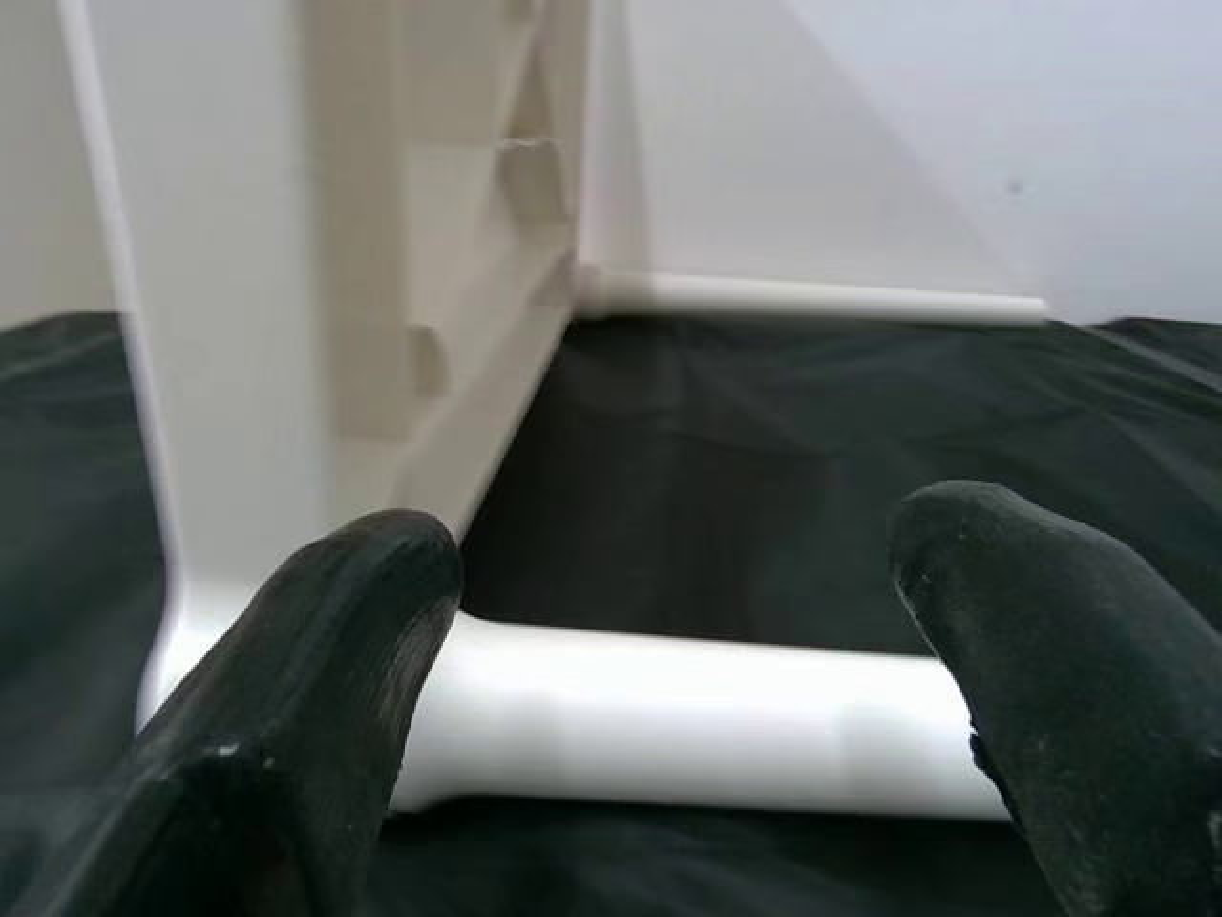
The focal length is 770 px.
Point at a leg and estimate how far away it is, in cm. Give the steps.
Location: (707, 715)
Opposite edges: (699, 802), (702, 640)
Size in pixels = sqrt((702 - 699)^2 + (802 - 640)^2) = 162 px
True size: about 3.5 cm
Distance = focal length * true size / size in pixels = 770 * 3.5 / 162 = 16.6 cm
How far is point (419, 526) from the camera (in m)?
0.09
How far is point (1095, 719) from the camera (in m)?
0.06
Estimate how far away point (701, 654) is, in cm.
18.1
